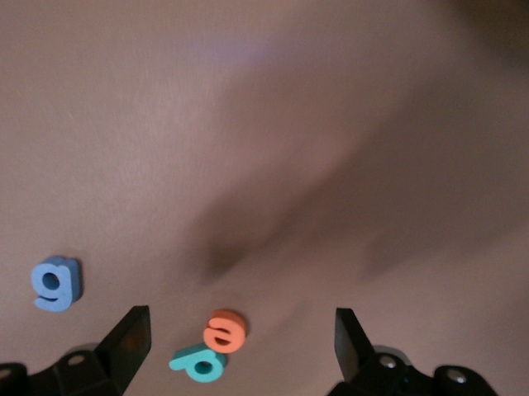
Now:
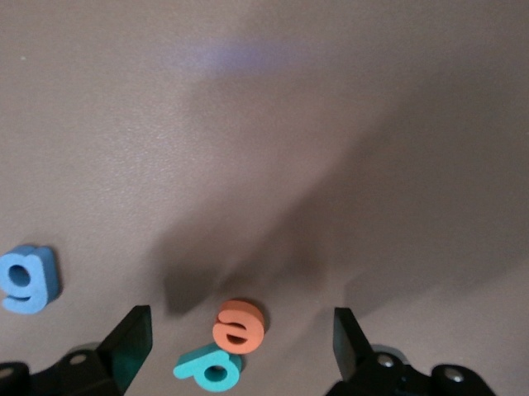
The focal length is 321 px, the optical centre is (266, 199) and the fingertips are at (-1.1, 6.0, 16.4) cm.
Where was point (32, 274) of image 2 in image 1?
[61, 280]
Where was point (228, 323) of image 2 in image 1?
[216, 328]
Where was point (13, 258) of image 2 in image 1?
[47, 267]
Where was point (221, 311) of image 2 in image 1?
[212, 318]
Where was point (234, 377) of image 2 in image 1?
[218, 371]
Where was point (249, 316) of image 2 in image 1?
[234, 324]
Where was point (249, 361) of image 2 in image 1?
[232, 358]
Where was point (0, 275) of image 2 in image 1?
[35, 280]
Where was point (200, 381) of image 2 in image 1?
[190, 373]
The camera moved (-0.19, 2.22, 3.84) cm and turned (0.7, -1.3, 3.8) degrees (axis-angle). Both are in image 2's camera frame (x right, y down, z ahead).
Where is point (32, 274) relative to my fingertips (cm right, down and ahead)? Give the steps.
In image 1: (61, 280)
Lens distortion: small
Without the rotation = (61, 280) rotated by (-0.7, 1.3, -3.8) degrees = (76, 296)
Disparity in x = 76 - 32 = 44 px
Pixels from centre = 76 - 266 = -190 px
Depth = (focal length · move right - pixels from centre · move ahead) / disparity = (321 · (-0.19) - (-190) · 3.84) / 44 = (-60.99 - (-729.6)) / 44 = 668.61 / 44 = 15.2 cm
Right of the camera = (x - centre x) · depth / focal length = (32 - 266) · 15.2 / 321 = -11.1 cm
Down from the camera = (y - centre y) · depth / focal length = (274 - 199) · 15.2 / 321 = 3.6 cm
From the fingertips = (right, down, depth) - fingertips = (-11.1, 3.6, 15.2) - (-1.1, 6.0, 16.4) = (-10.0, -2.4, -1.2) cm
Between the fingers? no
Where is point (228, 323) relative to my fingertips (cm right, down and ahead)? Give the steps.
In image 1: (216, 328)
Lens distortion: small
Without the rotation = (216, 328) rotated by (-0.7, 1.3, -3.8) degrees = (232, 335)
Disparity in y = 335 - 323 = 12 px
Pixels from centre = 335 - 199 = 136 px
Depth = (focal length · move down - pixels from centre · move ahead) / disparity = (321 · 2.22 - 136 · 3.84) / 12 = (712.62 - 522.24) / 12 = 190.38 / 12 = 15.9 cm
Right of the camera = (x - centre x) · depth / focal length = (228 - 266) · 15.9 / 321 = -1.9 cm
Down from the camera = (y - centre y) · depth / focal length = (323 - 199) · 15.9 / 321 = 6.1 cm
From the fingertips = (right, down, depth) - fingertips = (-1.9, 6.1, 15.9) - (-1.1, 6.0, 16.4) = (-0.8, 0.1, -0.5) cm
Between the fingers? yes
